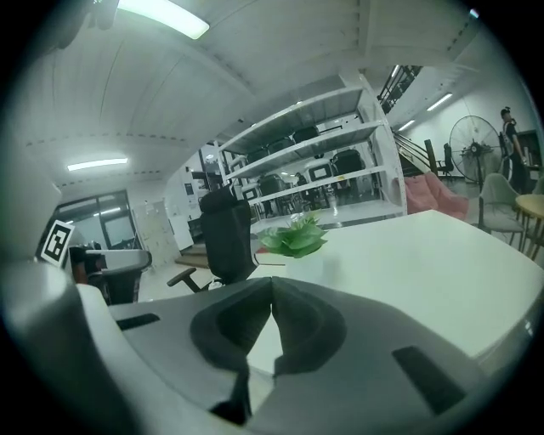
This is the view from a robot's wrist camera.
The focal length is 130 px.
Between pixel x=262, y=273 and pixel x=370, y=139, the lens is nearest to pixel x=262, y=273.
Between pixel x=321, y=114 and pixel x=156, y=257, the one lying at greater depth is pixel x=156, y=257.
From the camera's viewpoint, the closer of pixel x=282, y=270 and pixel x=376, y=134 is pixel x=282, y=270.
Measured in 3D, the distance from pixel x=376, y=134 to pixel x=195, y=258 is 4.0 metres.
The distance from the camera to pixel x=195, y=258 is 2.7 metres.
